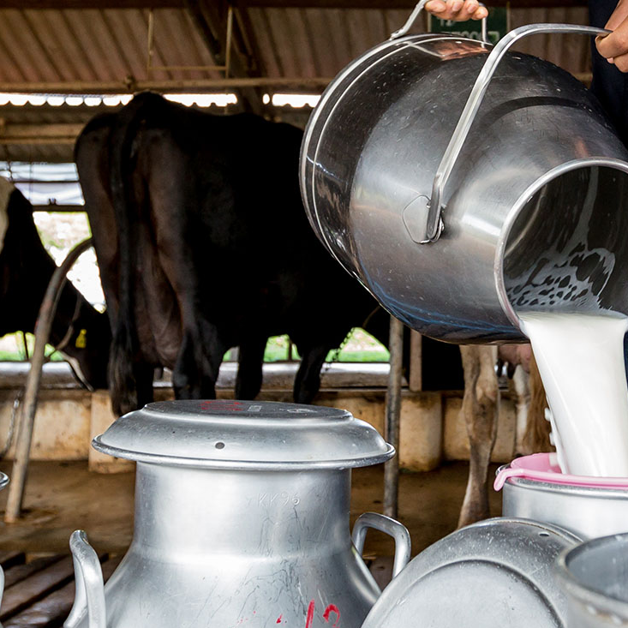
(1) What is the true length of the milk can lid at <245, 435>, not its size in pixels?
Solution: 10.1 in.
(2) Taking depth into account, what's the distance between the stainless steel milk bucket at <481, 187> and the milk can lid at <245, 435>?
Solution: 11.6 in.
